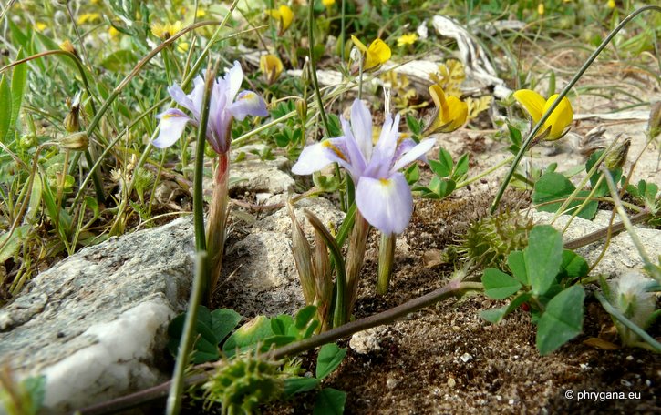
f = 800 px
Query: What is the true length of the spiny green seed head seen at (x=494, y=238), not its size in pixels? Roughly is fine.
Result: My estimate is 20 mm.
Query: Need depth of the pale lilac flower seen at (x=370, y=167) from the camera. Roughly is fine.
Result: About 175 mm.
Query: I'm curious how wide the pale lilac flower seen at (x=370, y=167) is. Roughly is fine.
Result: About 26 mm across.
